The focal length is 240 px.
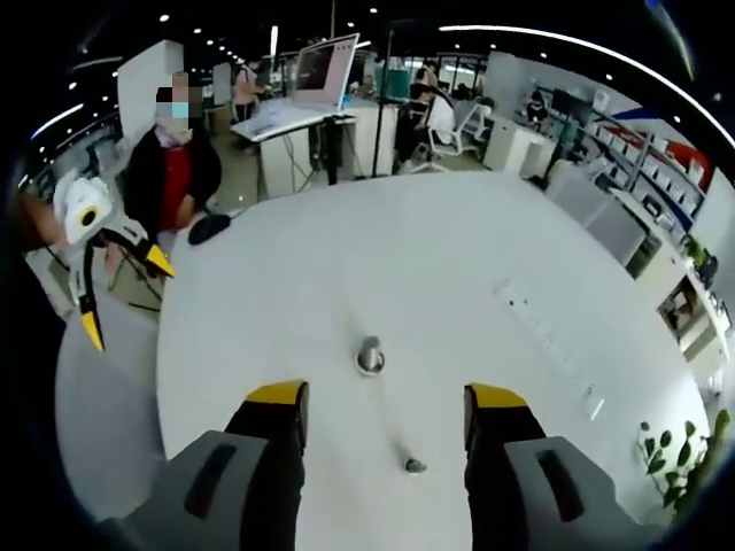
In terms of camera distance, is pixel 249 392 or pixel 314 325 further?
pixel 314 325

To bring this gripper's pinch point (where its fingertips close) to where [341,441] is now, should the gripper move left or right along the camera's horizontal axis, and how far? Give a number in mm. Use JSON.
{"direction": "left", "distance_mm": 41}

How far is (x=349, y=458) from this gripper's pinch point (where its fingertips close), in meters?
0.151

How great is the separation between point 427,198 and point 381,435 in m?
0.529

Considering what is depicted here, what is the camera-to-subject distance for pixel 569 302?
1.213ft

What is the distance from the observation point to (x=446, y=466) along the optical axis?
0.200m

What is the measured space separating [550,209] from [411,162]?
5.657ft

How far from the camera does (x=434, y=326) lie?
32.7cm

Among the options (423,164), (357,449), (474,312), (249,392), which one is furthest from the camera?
(423,164)

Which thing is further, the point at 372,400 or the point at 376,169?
the point at 376,169

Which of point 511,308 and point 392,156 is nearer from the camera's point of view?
point 511,308

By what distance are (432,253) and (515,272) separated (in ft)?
0.553

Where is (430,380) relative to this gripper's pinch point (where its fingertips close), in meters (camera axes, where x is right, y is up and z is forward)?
(0.061, -0.059, 0.147)

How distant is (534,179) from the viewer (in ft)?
9.074

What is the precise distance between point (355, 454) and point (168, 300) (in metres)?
0.390

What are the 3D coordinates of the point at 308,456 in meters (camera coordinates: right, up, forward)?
(-0.072, -0.186, 0.201)

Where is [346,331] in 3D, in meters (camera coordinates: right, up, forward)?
(-0.040, -0.067, 0.314)

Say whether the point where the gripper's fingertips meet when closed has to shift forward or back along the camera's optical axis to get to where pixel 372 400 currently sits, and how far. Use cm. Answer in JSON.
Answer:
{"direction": "forward", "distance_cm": 12.8}

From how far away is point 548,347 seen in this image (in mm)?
304

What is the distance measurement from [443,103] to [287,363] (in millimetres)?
2334

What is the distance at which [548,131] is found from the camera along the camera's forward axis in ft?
7.906

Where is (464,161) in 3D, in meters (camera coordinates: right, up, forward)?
(1.112, 1.506, 2.679)

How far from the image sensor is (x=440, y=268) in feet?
1.334

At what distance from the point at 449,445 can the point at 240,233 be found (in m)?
0.509

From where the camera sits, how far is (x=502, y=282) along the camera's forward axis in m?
0.392

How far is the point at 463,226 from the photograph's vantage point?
502mm

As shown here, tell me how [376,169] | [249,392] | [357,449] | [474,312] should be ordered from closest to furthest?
[357,449], [249,392], [474,312], [376,169]
